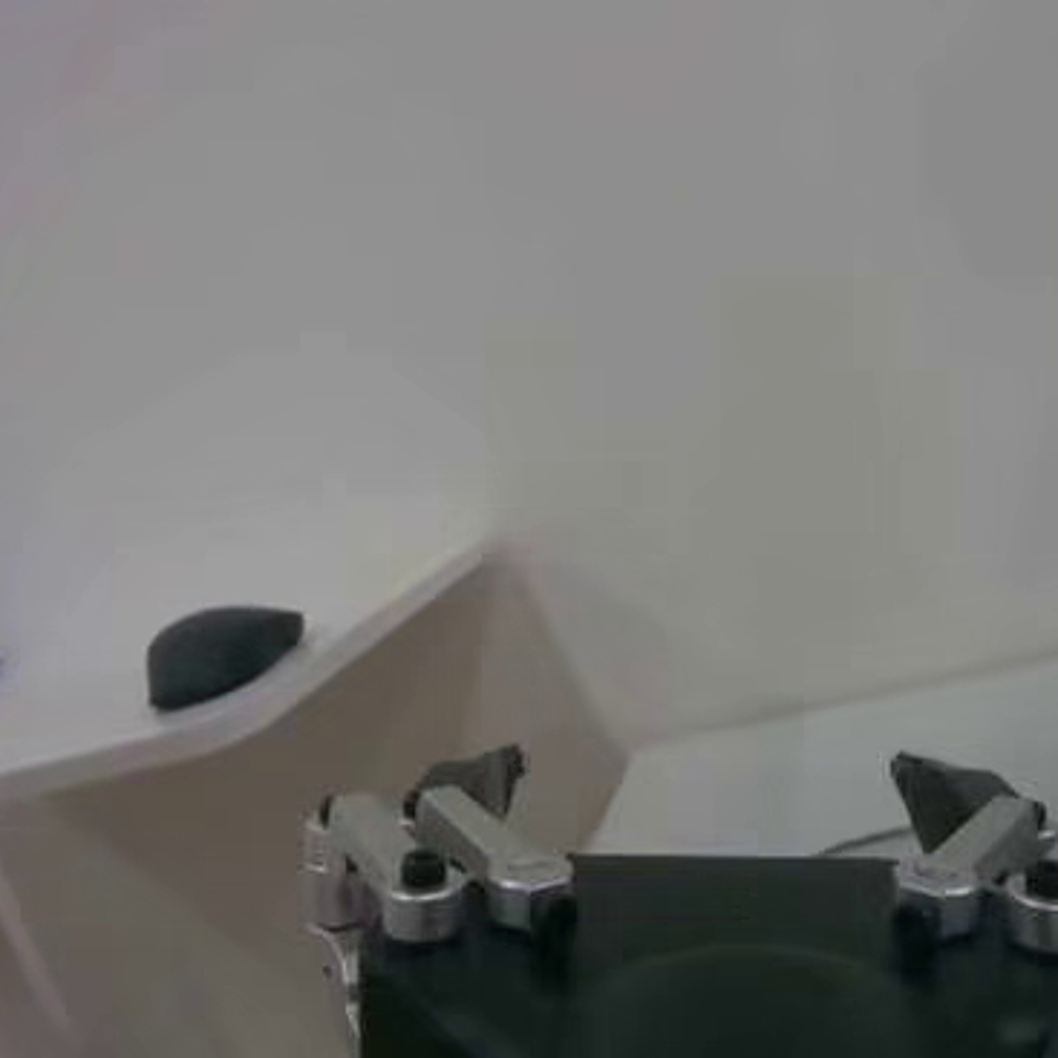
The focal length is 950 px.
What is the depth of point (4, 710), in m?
0.713
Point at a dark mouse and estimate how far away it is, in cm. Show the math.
Pixel: (217, 647)
Edge pixels: (148, 674), (301, 623)
Apparent size = sqrt((301 - 148)^2 + (674 - 623)^2) = 161 px
Actual size ≈ 8.8 cm
Distance = focal length * actual size / apparent size = 950 * 8.8 / 161 = 51.9 cm
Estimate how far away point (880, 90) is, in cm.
63.0
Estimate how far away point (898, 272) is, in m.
0.660
